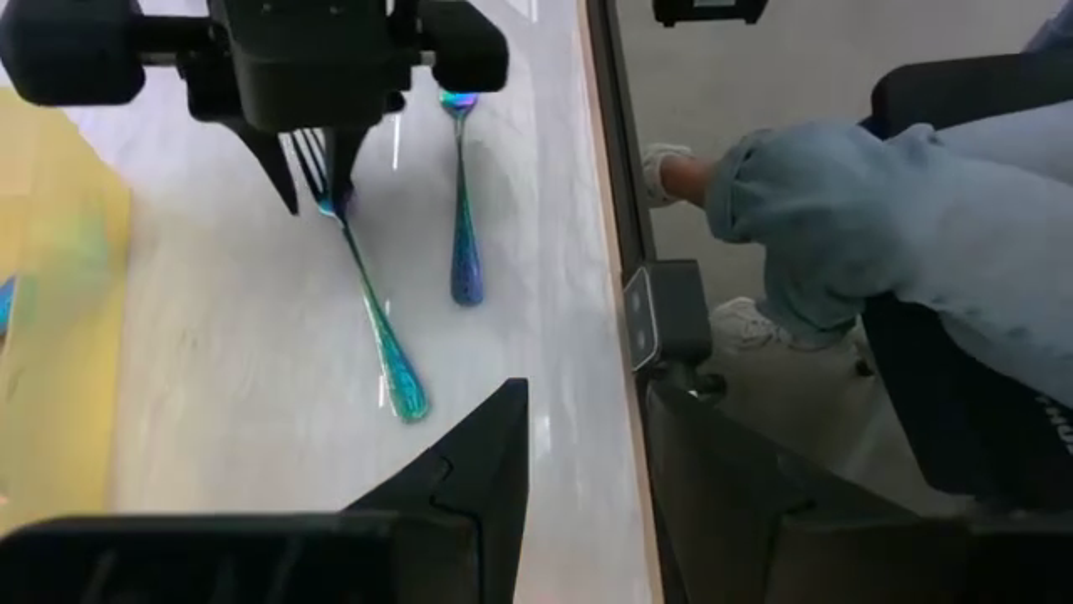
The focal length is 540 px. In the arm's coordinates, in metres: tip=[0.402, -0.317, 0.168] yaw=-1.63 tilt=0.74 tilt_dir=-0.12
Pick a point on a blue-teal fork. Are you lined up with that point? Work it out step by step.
Blue-teal fork: at (364, 294)
Spot straight below the gripper: (544, 476)
Error right in the image ≈ -0.095 m
Error up in the image ≈ 0.092 m
Image right, in the arm's axes = (cos(yaw), sin(yaw)) = (cos(-1.63), sin(-1.63)) = (-0.059, -0.998)
Image up, in the arm's axes = (-sin(yaw), cos(yaw)) = (0.998, -0.059)
Move = error right × image right + error up × image up = -0.095 × (-0.059, -0.998) + 0.092 × (0.998, -0.059) = (0.097, 0.089) m
New position = tip + move = (0.402, -0.317) + (0.097, 0.089) = (0.499, -0.228) m
Length of the move = √(0.097² + 0.089²) = 0.132 m
Lined up (within 0.02 m)? 0.132 ≥ 0.02, so no
